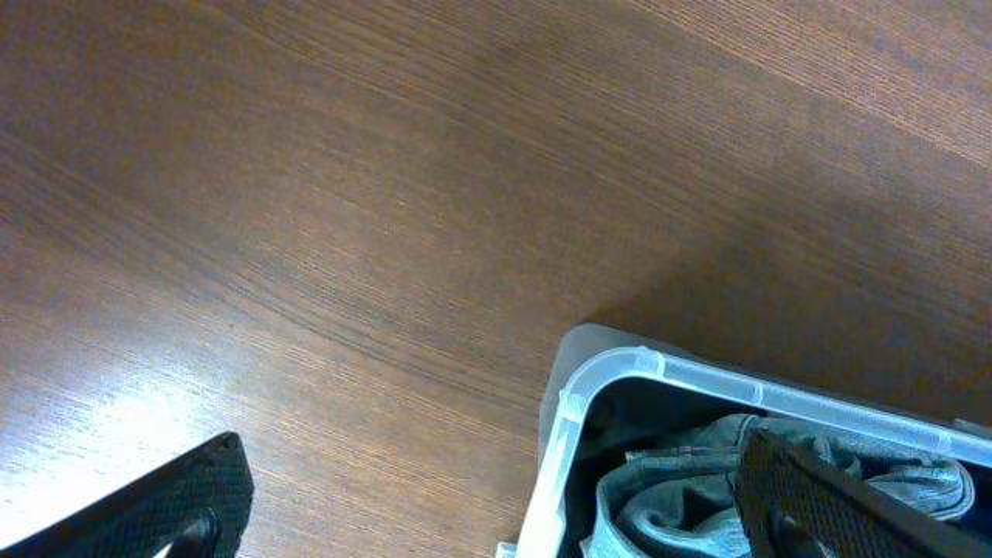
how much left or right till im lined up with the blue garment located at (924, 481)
right: 17.2 cm

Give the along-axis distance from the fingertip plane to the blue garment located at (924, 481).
7.4 cm

